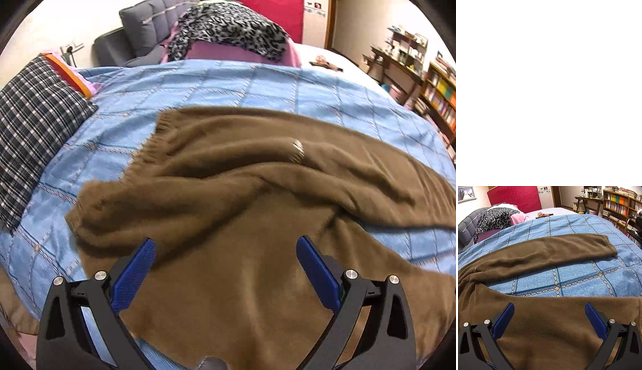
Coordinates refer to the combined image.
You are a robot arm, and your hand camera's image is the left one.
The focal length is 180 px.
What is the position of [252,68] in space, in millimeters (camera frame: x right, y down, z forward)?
(80, -355, 427)

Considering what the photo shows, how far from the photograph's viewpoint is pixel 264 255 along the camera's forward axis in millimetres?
181

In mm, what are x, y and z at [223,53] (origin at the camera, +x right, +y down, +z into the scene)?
(-6, -684, 696)

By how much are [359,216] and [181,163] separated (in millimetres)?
261

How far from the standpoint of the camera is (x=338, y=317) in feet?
0.135

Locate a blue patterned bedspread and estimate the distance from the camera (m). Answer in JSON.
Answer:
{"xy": [228, 85], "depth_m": 0.417}

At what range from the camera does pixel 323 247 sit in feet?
0.602

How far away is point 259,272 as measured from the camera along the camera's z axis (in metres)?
0.171

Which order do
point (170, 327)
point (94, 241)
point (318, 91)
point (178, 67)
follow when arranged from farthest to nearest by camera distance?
point (178, 67), point (318, 91), point (94, 241), point (170, 327)

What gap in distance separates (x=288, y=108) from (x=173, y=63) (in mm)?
434

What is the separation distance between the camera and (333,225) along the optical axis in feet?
0.632

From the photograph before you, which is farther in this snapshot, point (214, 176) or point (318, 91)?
point (318, 91)

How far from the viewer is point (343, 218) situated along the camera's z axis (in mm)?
193

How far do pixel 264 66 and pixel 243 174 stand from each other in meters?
0.417

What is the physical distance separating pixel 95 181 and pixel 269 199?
23.4 centimetres

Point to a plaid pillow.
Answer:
(31, 125)

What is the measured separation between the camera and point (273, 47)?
65.6 cm

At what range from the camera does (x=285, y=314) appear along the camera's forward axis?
0.470 feet

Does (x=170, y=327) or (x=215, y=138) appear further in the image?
(x=215, y=138)
